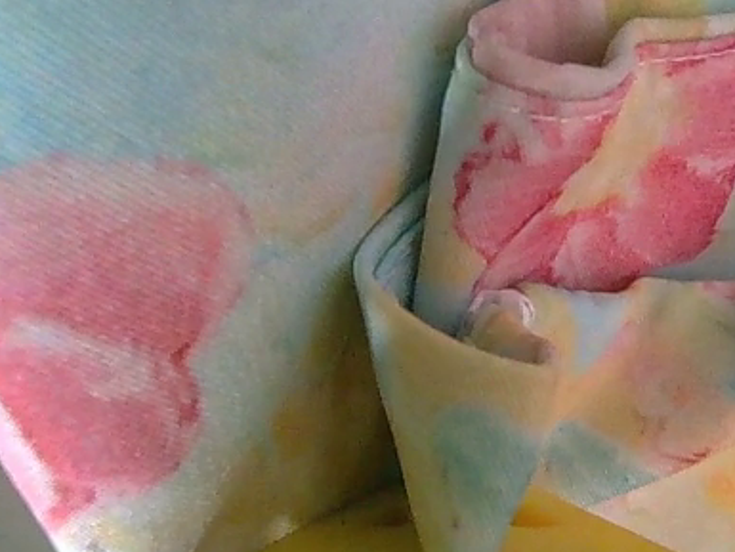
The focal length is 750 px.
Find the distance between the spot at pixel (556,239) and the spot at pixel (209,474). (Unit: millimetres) about 41 millimetres
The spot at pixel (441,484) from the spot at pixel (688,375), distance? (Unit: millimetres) about 45 millimetres
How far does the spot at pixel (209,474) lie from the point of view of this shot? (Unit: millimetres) about 71 millimetres
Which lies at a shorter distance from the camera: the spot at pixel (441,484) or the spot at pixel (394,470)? the spot at pixel (441,484)
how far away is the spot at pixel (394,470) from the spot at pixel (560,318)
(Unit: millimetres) about 27 millimetres
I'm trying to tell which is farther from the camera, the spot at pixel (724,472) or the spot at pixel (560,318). the spot at pixel (724,472)
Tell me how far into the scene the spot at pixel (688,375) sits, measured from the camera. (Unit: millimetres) about 95 millimetres
